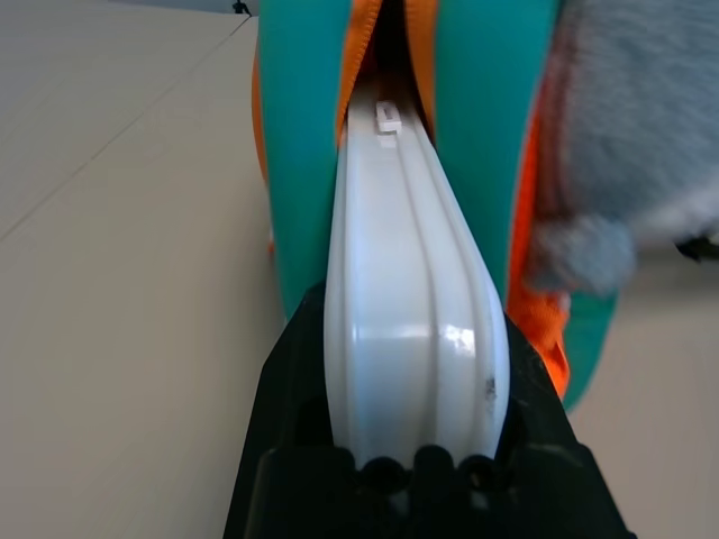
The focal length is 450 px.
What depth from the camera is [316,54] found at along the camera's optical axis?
12.2 centimetres

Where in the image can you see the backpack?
(303,147)

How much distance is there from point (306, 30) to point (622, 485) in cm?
26.9

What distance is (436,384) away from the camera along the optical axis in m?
0.071

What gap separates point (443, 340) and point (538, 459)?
21 millimetres

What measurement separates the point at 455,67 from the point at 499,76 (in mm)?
12

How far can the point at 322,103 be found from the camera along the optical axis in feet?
0.416

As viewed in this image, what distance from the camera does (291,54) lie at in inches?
4.83

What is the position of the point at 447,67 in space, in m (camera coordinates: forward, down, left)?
(0.119, -0.056, -0.024)

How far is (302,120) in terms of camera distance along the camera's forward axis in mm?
129

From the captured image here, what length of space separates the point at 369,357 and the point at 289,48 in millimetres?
93

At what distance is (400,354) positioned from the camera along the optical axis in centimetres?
7.2

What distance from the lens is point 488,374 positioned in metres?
0.070

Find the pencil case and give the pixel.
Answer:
[410, 303]

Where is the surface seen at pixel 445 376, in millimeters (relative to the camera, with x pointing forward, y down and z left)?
(70, 17, -14)

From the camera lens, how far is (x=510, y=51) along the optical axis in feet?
0.378
